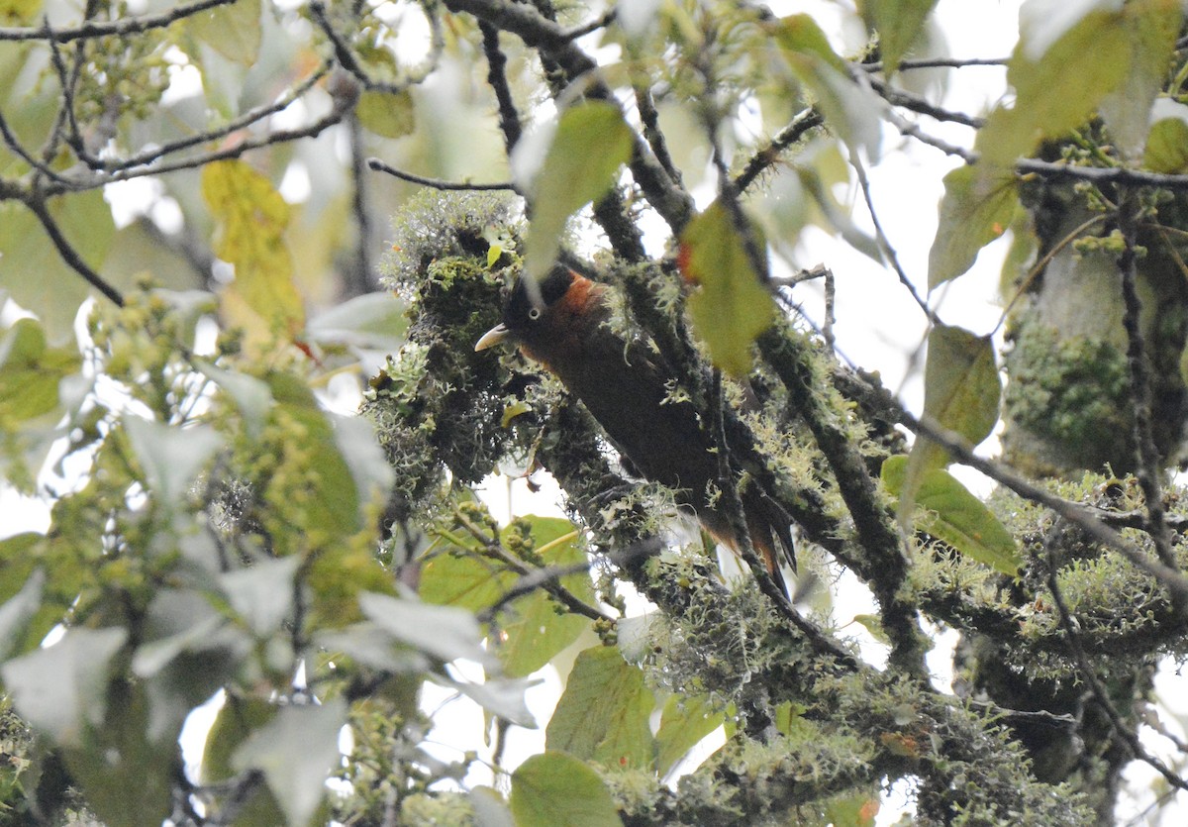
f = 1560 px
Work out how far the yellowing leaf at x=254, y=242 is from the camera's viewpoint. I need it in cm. Roughly 74.2 centimetres from the viewpoint.
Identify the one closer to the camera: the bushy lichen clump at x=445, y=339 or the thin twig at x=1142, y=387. Looks like the thin twig.
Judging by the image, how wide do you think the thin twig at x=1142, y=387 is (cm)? The thin twig at x=1142, y=387: about 0.8 centimetres.
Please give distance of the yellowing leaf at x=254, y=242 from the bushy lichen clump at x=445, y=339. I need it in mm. That's roughly 190 millimetres.
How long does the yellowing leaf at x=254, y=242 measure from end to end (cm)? 9.0 centimetres, roughly.
